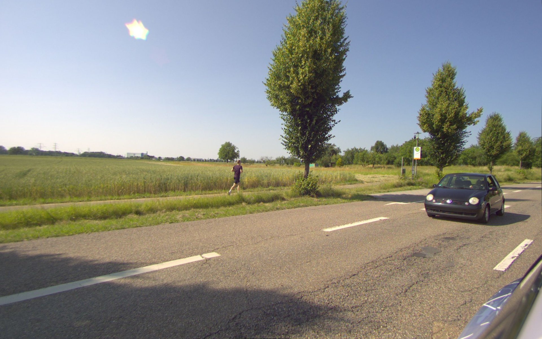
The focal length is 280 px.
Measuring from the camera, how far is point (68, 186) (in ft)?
41.9

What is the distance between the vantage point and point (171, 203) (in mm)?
10496

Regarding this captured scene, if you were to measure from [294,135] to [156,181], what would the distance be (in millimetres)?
7784

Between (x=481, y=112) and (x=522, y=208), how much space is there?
16.9 m

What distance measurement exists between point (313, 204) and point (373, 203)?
111 inches

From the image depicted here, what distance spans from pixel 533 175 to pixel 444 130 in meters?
44.7

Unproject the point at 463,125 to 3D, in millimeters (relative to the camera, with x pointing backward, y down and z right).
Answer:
(-26088, -3643, 18258)

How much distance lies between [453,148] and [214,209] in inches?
994

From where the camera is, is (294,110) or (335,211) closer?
(335,211)

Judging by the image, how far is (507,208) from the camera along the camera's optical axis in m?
11.0

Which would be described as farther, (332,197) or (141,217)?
(332,197)

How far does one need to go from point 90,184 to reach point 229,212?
836cm

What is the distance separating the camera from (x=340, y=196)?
50.4ft

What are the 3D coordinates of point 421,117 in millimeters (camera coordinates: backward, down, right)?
(-27079, -4572, 14839)

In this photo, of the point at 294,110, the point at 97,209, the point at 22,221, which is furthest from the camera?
the point at 294,110

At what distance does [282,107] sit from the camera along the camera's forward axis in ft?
46.2

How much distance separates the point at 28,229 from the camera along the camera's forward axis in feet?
23.3

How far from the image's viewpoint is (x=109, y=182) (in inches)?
542

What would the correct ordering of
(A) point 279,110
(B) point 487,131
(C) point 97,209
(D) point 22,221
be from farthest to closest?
(B) point 487,131 → (A) point 279,110 → (C) point 97,209 → (D) point 22,221

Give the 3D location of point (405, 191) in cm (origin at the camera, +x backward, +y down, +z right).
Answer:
(-1968, 168, 973)

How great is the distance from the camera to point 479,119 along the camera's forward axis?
2491 cm

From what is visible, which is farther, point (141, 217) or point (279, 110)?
point (279, 110)

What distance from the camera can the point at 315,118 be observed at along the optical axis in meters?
13.5
